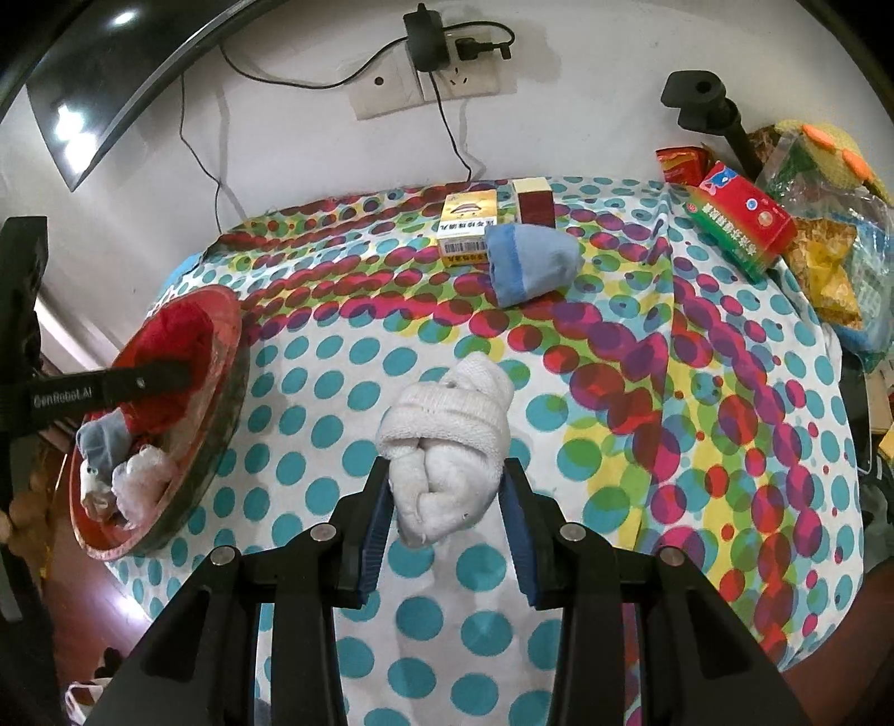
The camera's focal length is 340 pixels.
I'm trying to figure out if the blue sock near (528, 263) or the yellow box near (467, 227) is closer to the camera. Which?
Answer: The closer one is the blue sock.
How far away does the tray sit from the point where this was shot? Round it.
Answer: It's about 8 inches away.
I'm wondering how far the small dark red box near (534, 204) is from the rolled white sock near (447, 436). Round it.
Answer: I'd say 8 inches.
